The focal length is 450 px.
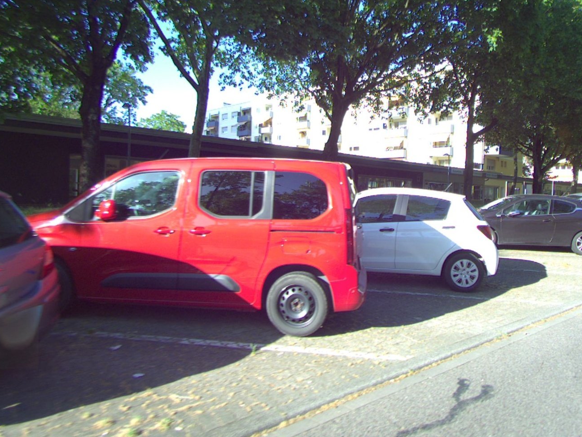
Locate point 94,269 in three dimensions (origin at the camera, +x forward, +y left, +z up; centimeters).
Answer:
(495, 209, -52)

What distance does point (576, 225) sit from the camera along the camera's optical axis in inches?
429

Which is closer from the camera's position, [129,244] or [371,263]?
[129,244]

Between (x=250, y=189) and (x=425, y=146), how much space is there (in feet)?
188

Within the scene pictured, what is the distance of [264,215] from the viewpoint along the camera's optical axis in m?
4.63

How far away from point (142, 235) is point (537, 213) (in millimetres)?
10116

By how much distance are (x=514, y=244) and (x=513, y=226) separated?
1.19m

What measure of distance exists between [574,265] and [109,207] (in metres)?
9.06

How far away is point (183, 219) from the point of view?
4759 millimetres

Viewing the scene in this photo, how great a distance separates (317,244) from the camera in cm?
456

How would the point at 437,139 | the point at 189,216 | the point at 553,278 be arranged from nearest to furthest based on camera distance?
the point at 189,216 < the point at 553,278 < the point at 437,139

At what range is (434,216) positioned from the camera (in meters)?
6.87

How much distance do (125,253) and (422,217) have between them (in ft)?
14.0

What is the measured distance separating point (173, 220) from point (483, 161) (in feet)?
147

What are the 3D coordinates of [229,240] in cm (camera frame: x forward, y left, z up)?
(465, 63, -21)

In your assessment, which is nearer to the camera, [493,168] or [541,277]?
[541,277]

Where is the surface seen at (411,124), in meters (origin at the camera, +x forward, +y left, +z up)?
(59.69, -16.56, 12.44)

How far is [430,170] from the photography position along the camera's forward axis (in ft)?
134

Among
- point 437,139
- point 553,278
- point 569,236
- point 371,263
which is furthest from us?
point 437,139

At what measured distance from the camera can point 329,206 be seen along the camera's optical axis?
4.55 meters

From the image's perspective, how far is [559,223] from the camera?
10.9 meters

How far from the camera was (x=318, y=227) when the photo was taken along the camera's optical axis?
4542mm

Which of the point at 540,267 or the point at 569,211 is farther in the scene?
the point at 569,211
